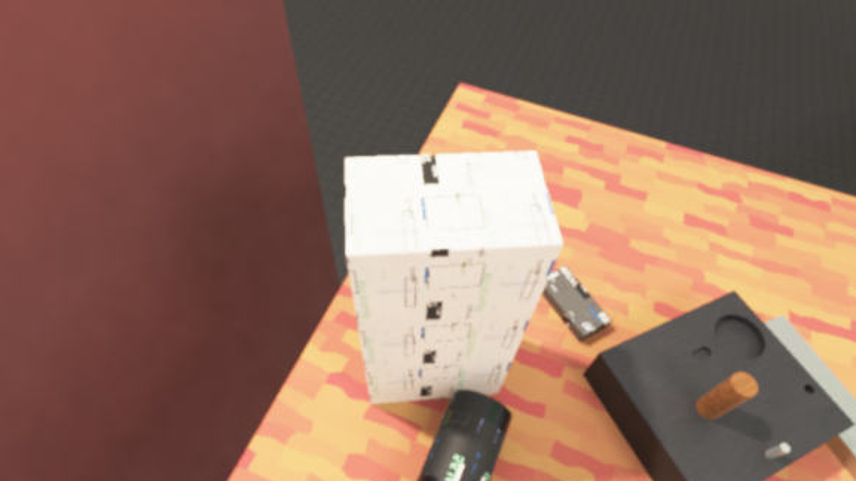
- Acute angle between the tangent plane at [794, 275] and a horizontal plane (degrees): 0
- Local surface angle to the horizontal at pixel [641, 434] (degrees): 90
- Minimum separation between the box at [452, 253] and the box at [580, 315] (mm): 56
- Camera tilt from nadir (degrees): 37
